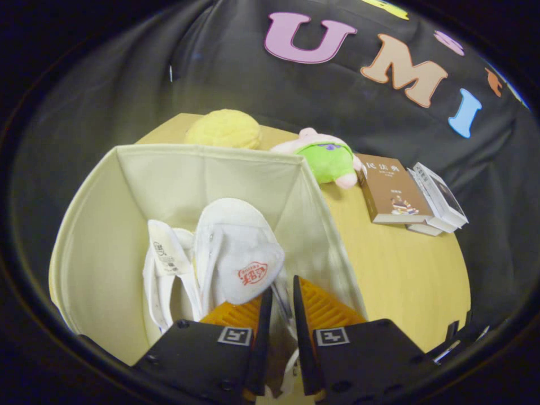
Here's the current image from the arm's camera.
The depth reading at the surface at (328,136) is thirty-eight centimetres.
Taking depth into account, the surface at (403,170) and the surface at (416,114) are thirty-seven centimetres apart.
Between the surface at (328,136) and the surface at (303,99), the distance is thirty-nine centimetres.
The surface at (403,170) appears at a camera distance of forty-eight centimetres.
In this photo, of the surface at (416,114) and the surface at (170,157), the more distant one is the surface at (416,114).
